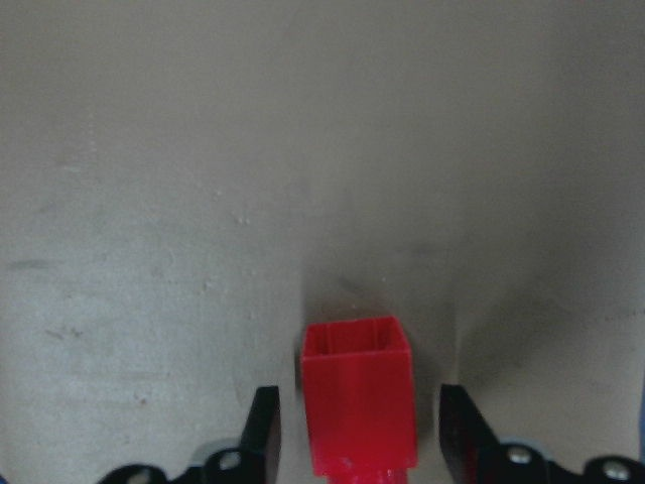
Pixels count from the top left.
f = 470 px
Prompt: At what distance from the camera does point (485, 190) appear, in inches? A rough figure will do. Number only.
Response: 6

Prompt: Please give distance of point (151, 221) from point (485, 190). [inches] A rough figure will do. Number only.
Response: 4

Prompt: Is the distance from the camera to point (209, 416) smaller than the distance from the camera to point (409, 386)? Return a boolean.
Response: false

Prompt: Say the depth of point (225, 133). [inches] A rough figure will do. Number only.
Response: 6

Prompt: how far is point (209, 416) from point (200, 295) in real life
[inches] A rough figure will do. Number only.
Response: 2

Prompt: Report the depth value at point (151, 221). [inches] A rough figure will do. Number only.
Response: 6

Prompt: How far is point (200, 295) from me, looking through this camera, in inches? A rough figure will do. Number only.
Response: 6

